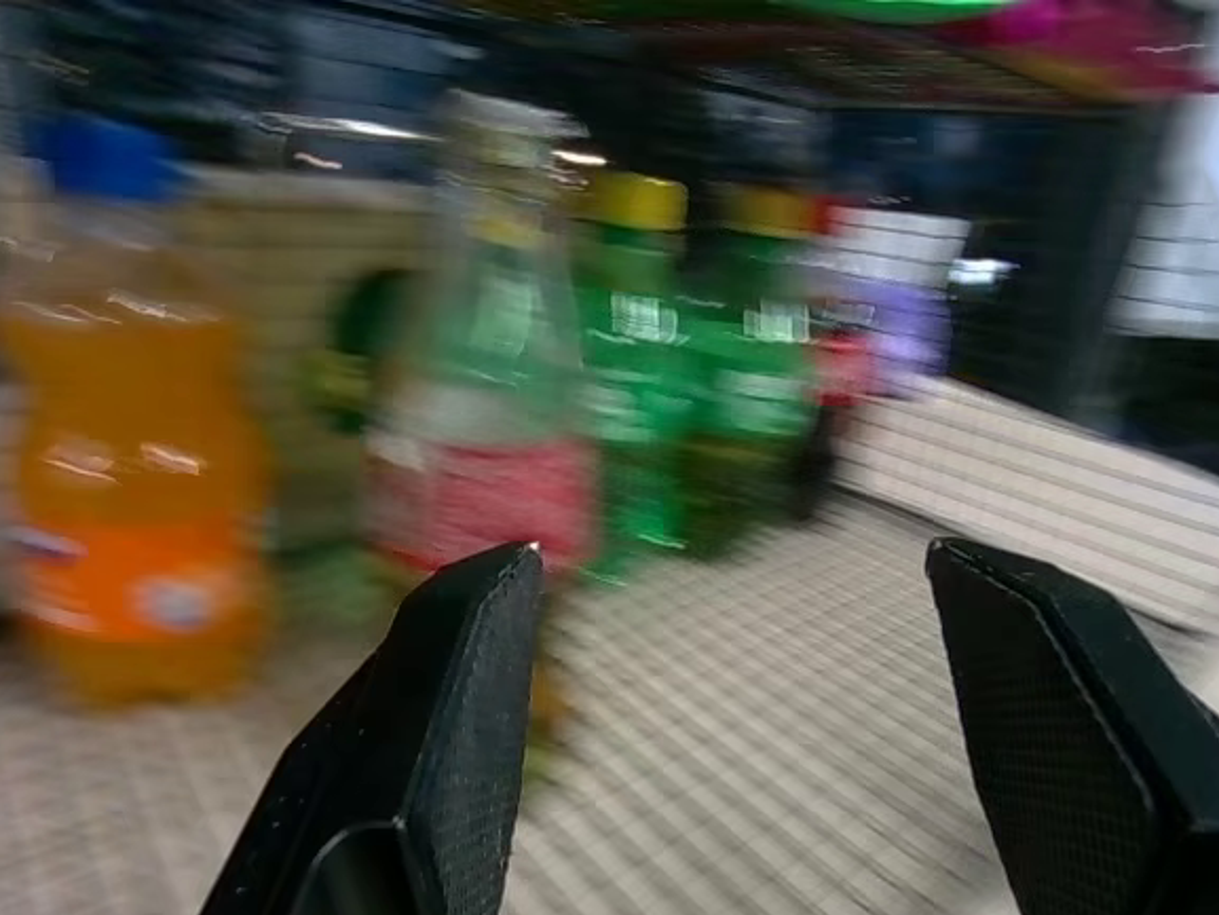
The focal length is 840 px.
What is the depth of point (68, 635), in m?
0.228
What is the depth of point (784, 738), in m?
0.273
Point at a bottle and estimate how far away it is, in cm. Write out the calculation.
Position in the image: (140, 453)
Edges: (105, 122), (156, 697)
Size in pixels = √((156 - 105)² + (697 - 122)²) = 577 px
True size ≈ 15.3 cm
Depth = focal length · true size / size in pixels = 840 · 15.3 / 577 = 22.3 cm
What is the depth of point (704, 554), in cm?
38.1
